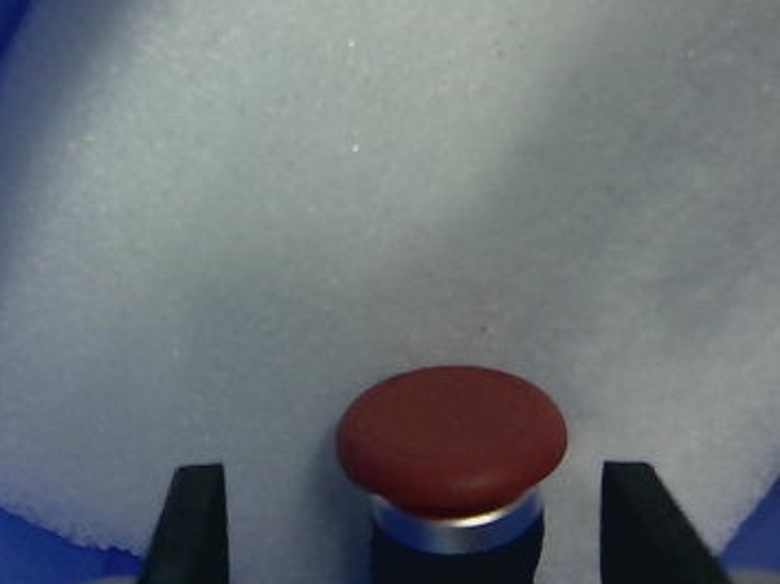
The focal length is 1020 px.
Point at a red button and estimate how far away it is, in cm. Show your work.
Location: (449, 442)
Endpoints: (337, 442), (565, 442)
Apparent size = 565 - 337 = 228 px
Physical size ~ 3.8 cm
Depth = focal length * physical size / apparent size = 1020 * 3.8 / 228 = 17.0 cm
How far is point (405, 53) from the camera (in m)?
0.176
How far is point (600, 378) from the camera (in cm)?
19.4
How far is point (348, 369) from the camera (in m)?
0.192
